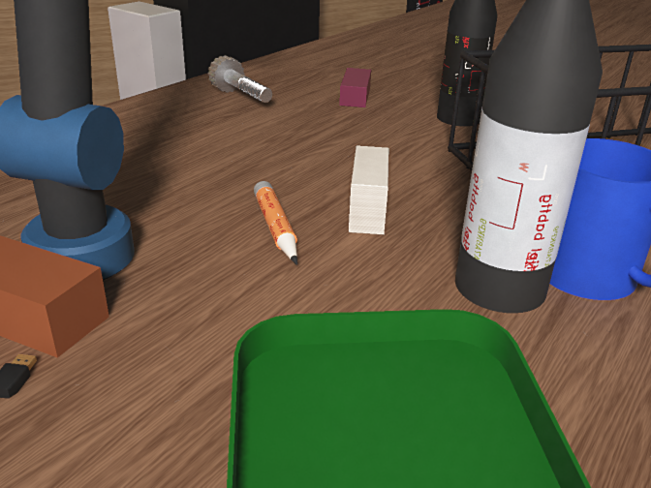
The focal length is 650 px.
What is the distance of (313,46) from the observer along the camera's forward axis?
1.173 m

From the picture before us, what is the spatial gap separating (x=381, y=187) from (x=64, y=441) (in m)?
0.324

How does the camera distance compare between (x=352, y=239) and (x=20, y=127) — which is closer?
(x=20, y=127)

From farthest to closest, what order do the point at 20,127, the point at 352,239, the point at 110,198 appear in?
1. the point at 110,198
2. the point at 352,239
3. the point at 20,127

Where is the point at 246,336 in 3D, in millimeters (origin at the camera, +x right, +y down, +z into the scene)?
(-52, 61, 432)

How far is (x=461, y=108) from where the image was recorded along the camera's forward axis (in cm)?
84.5

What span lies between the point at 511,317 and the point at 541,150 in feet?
0.453

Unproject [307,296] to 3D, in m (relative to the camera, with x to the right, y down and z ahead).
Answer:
(-0.014, 0.042, 0.520)

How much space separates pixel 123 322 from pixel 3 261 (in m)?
0.092

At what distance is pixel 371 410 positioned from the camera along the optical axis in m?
0.412

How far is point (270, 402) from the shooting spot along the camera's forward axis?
41.6 centimetres

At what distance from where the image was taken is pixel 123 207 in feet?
2.089

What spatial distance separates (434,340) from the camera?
0.472 m

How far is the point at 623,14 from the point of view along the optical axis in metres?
1.551

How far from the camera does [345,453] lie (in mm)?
382

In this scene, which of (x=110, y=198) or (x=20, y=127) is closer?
(x=20, y=127)

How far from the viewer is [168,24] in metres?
2.134

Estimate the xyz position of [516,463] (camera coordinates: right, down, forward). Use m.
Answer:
(0.112, 0.129, 0.378)

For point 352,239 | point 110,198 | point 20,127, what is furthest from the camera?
point 110,198

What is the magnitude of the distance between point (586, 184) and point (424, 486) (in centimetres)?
26.2

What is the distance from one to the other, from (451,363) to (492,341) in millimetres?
33

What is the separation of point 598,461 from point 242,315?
0.866 feet
